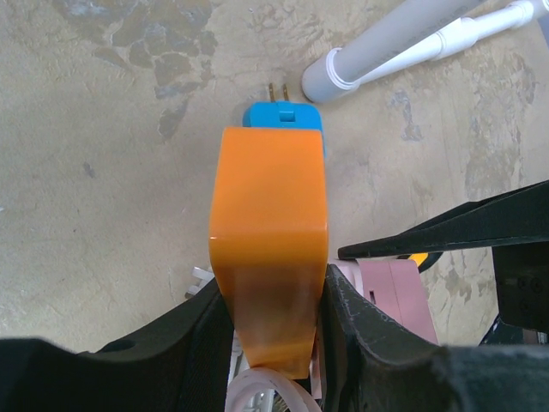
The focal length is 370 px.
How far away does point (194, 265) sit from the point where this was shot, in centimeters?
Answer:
26.7
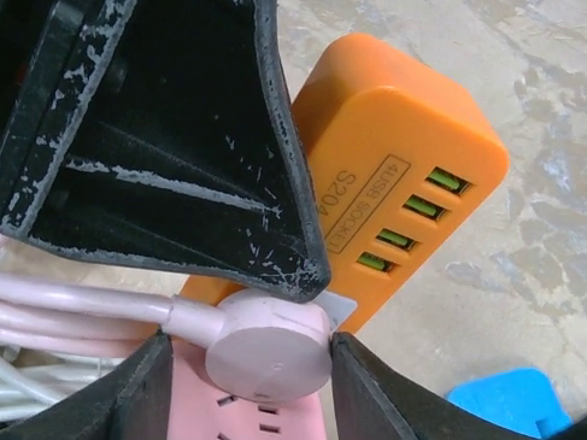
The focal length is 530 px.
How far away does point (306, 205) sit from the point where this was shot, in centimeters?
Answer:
12.0
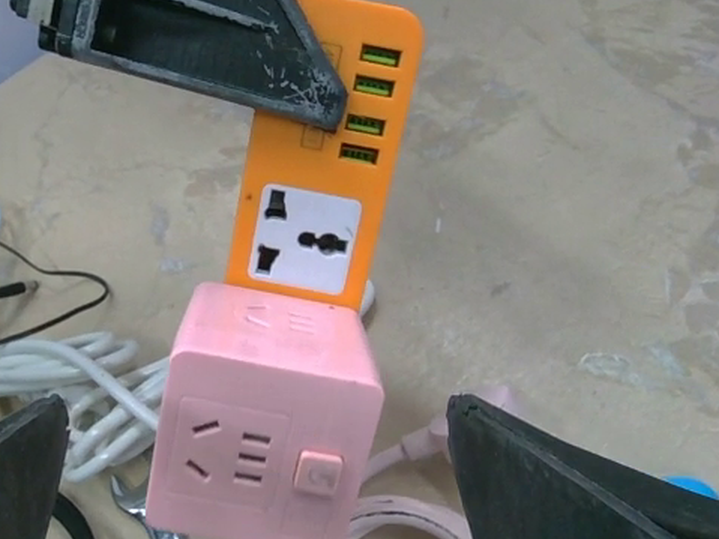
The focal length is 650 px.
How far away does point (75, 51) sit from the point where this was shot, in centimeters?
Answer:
17.5
